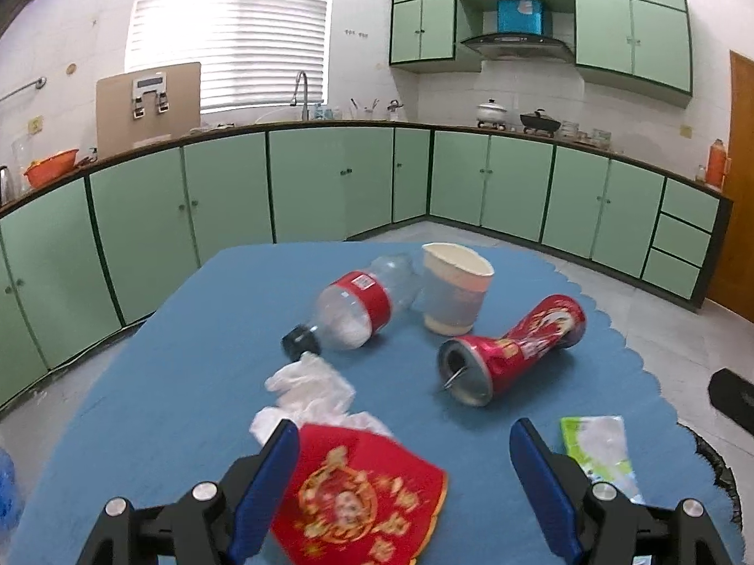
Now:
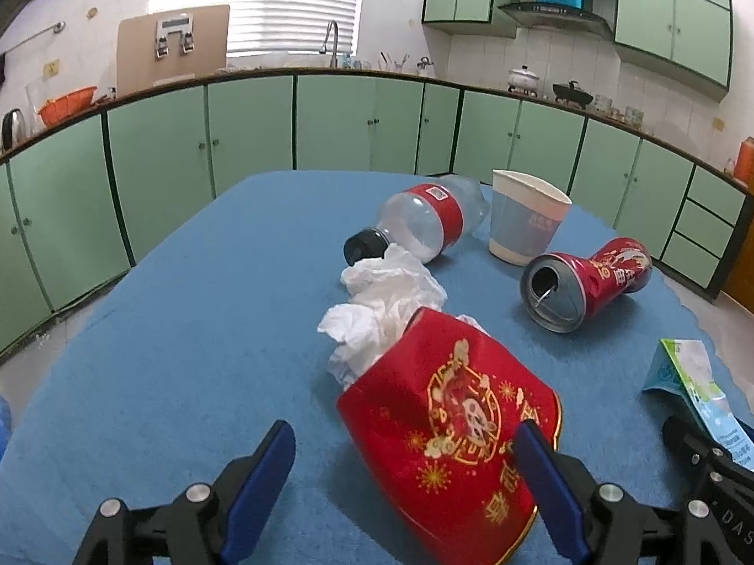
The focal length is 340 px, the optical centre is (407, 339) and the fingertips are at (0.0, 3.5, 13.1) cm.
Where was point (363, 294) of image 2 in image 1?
[285, 396]
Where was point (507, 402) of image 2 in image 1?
[383, 491]
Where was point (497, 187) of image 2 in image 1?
[426, 263]
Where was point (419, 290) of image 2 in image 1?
[328, 391]
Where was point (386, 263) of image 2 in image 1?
[301, 369]
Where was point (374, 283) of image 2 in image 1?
[291, 389]
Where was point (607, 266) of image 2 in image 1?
[516, 341]
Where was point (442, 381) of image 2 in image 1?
[315, 483]
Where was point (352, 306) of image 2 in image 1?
[274, 410]
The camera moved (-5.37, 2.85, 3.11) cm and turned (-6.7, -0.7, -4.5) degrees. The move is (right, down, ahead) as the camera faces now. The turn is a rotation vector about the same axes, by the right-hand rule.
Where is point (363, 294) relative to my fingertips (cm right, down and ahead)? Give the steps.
Same point in image 1: (285, 396)
Lens distortion: too large to triangulate
Depth by eye ≈ 16.9 cm
Right of the camera = (x − centre x) × depth ÷ focal length = (363 − 407) × 16.9 ÷ 340 = -2.2 cm
Down from the camera = (y − centre y) × depth ÷ focal length = (294 − 339) × 16.9 ÷ 340 = -2.2 cm
From the fingertips = (right, down, depth) − fingertips = (-2.2, -2.2, 16.9) − (0.0, 3.5, 13.1) = (-2.2, -5.7, 3.8) cm
Is that point where the fingertips would close? no
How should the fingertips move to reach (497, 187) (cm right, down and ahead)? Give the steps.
Same point in image 1: (426, 263)
Lens distortion: too large to triangulate
Depth by eye ≈ 27.3 cm
Right of the camera ≈ 8.0 cm
Down from the camera ≈ -13.4 cm
From the fingertips = (right, down, depth) − fingertips = (8.0, -13.4, 27.3) − (0.0, 3.5, 13.1) = (8.0, -16.9, 14.2) cm
Is that point where the fingertips would close? no
